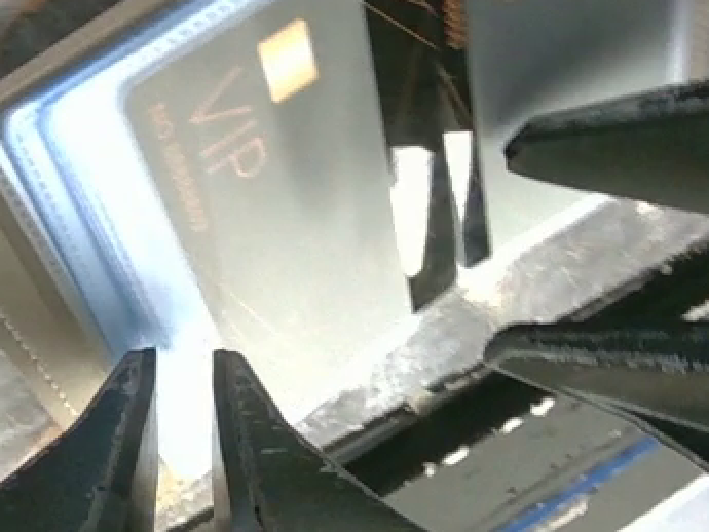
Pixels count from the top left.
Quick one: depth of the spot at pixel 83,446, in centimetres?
9.7 centimeters
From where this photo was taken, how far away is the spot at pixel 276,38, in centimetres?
13.2 centimeters
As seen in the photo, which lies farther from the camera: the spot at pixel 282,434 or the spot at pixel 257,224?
the spot at pixel 257,224
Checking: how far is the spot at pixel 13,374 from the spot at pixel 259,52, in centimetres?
7.1 centimeters
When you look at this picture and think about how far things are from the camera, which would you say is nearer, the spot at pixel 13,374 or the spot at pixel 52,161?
the spot at pixel 52,161
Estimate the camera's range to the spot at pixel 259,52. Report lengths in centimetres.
13.1 centimeters
